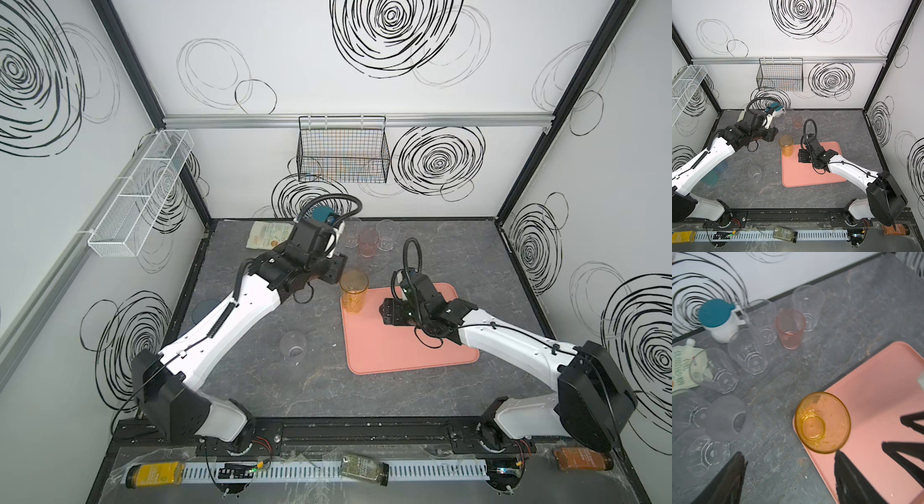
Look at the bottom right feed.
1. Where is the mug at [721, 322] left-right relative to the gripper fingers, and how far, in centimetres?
16.9 cm to the left
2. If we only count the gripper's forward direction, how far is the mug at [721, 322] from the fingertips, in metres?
0.332 m
